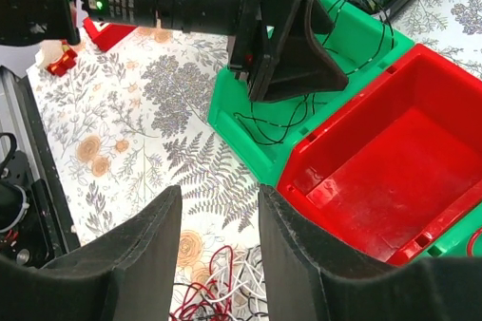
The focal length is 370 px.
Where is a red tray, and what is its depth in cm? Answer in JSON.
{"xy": [417, 149], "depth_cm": 35.2}
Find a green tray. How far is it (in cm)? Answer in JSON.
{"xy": [354, 42], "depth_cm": 38.4}
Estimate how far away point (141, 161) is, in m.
0.471
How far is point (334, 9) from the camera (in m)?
0.371
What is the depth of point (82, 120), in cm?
54.8
